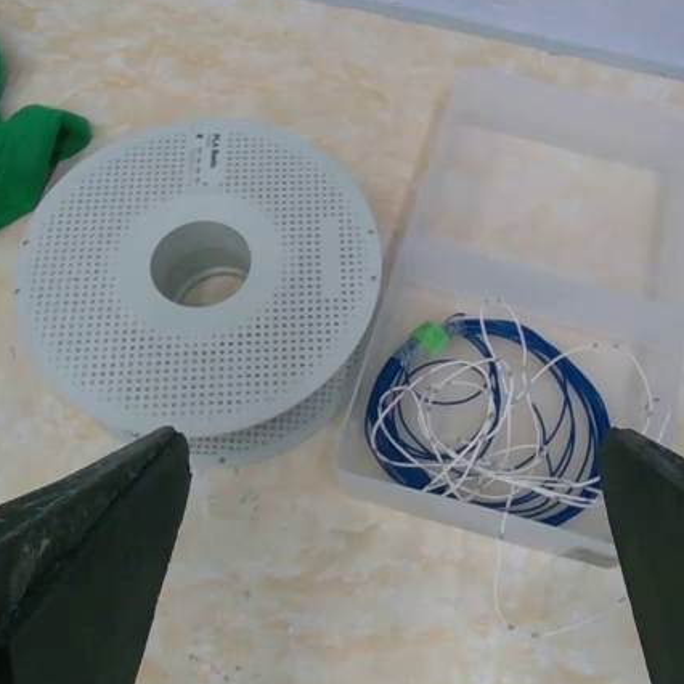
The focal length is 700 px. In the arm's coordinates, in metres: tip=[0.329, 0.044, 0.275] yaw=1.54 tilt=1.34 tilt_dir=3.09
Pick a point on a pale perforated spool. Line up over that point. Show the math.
Pale perforated spool: at (223, 371)
Going straight down, the gripper lands at: (371, 595)
Gap right in the image ≈ -0.080 m
Gap up in the image ≈ 0.100 m
Image right, in the arm's axes = (cos(yaw), sin(yaw)) = (cos(1.54), sin(1.54)) = (0.031, 1.000)
Image up, in the arm's axes = (-sin(yaw), cos(yaw)) = (-1.000, 0.031)
Move = gap right × image right + gap up × image up = -0.080 × (0.031, 1.000) + 0.100 × (-1.000, 0.031) = (-0.102, -0.077) m
Target = tip + move = (0.329, 0.044) + (-0.102, -0.077) = (0.227, -0.033) m
Length of the move = √((-0.102)² + (-0.077)²) = 0.128 m
Lined up before moving (within 0.02 m)? 0.128 ≥ 0.02, so no
